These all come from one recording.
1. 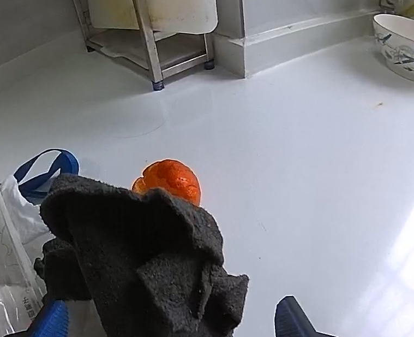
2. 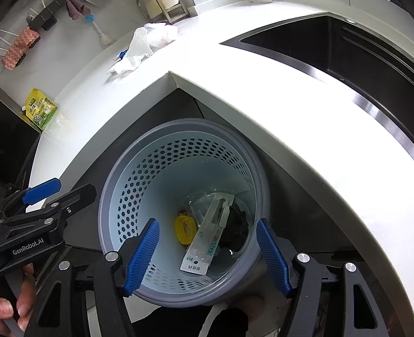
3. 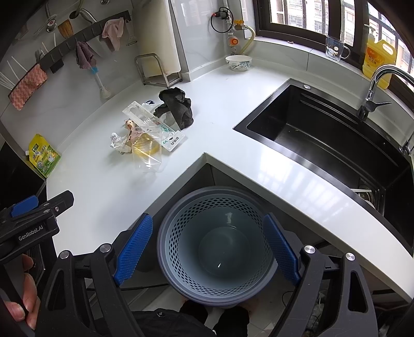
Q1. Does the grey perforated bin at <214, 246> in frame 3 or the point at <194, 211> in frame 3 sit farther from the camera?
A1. grey perforated bin at <214, 246> in frame 3

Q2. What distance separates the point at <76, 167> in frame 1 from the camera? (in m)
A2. 0.243

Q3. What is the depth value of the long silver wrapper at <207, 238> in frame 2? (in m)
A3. 0.355

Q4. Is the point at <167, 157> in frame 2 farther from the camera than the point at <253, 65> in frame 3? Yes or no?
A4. No

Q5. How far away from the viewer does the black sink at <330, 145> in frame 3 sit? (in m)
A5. 0.523

